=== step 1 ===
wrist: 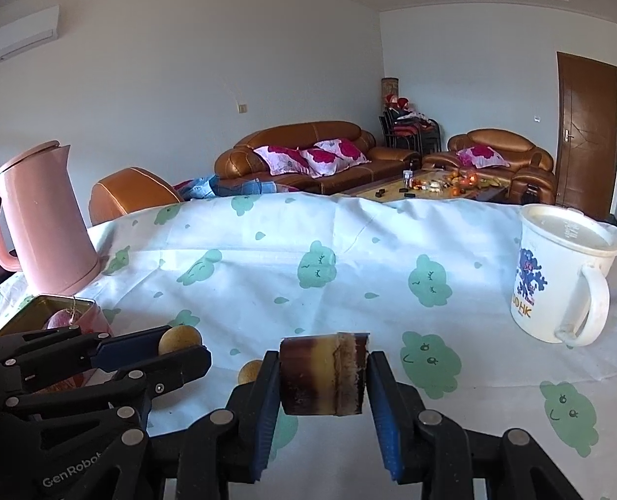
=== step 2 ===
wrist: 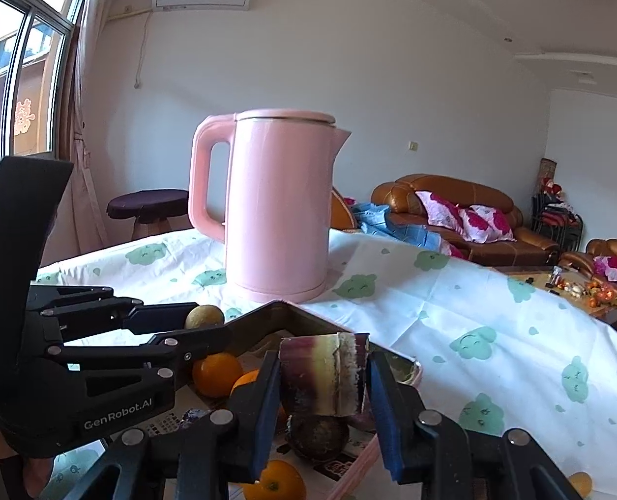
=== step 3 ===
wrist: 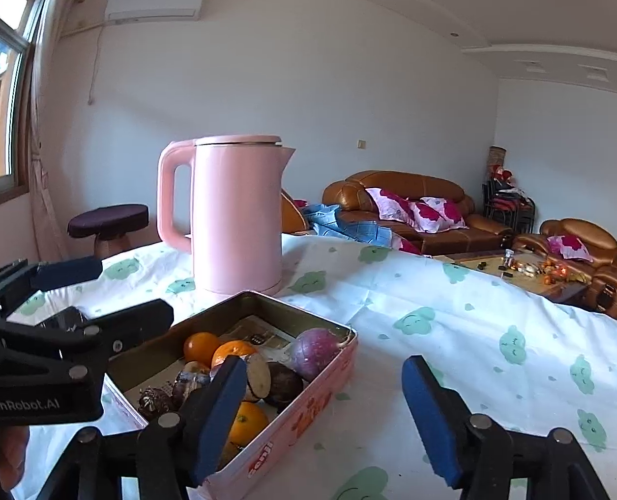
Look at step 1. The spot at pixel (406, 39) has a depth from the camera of 353 cm.
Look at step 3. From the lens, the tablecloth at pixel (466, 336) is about 35 cm away.
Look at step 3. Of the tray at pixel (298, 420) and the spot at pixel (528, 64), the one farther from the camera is the spot at pixel (528, 64).
